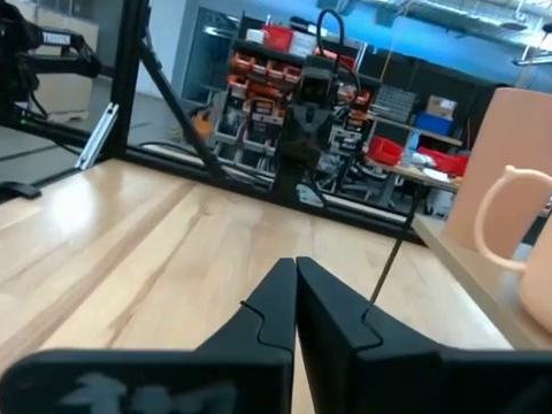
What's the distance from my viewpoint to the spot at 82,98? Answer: Its depth is about 4.139 m.
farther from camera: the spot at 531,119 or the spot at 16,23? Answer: The farther one is the spot at 16,23.
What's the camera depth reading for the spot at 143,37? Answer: It's about 0.672 m away.
